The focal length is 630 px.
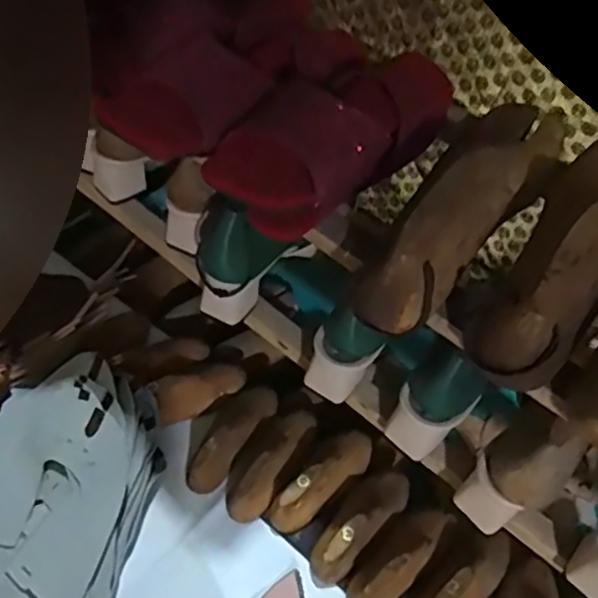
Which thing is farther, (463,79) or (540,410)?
(463,79)

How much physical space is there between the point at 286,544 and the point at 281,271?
0.454m

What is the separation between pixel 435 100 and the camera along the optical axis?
542 millimetres

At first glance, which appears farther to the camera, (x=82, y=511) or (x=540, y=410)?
(x=82, y=511)

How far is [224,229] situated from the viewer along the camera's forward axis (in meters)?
0.565

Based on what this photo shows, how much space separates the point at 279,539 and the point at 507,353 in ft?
1.177

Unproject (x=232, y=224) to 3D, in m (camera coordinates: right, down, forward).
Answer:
(-0.059, -0.066, 0.558)

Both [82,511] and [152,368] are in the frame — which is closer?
[82,511]

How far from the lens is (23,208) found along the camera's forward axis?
2.767ft

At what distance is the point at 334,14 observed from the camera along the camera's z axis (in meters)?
0.801

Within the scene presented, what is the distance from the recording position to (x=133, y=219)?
751 millimetres

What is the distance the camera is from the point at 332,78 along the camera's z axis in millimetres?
534

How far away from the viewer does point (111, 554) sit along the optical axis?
0.579 m

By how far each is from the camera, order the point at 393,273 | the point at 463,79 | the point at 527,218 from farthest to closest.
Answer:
1. the point at 463,79
2. the point at 527,218
3. the point at 393,273

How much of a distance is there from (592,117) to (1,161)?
0.673 metres

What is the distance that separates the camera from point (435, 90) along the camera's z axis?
1.797ft

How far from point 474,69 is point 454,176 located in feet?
1.220

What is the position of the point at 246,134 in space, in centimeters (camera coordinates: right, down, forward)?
(-3.8, -11.8, 45.5)

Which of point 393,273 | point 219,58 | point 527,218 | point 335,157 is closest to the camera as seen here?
point 393,273

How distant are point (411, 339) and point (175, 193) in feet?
0.940

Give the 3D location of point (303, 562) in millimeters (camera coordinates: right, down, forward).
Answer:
(5, 259, 621)

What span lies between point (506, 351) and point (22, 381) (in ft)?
1.749

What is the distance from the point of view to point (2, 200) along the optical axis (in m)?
0.812
